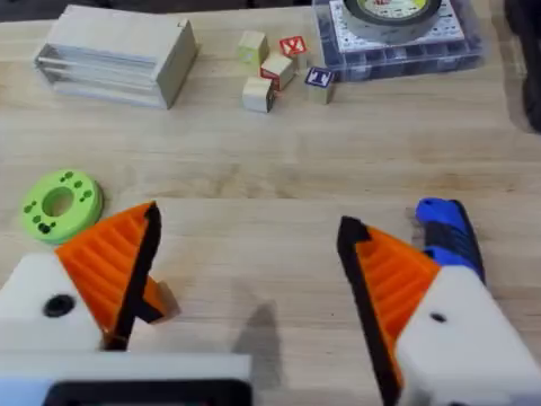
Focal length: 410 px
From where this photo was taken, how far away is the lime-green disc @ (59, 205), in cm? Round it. 46 cm
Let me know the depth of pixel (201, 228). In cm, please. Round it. 44 cm
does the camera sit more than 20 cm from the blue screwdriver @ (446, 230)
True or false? True
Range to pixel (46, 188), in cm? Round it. 45 cm
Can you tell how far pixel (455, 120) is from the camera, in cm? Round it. 49 cm
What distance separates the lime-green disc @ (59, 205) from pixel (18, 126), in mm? 152 mm
